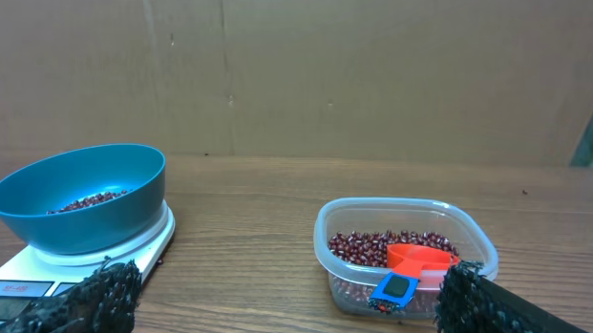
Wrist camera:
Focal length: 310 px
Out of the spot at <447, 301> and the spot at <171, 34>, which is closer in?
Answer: the spot at <447, 301>
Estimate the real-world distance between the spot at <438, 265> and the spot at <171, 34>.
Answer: 0.557 metres
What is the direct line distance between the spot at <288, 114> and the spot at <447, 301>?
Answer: 0.531 metres
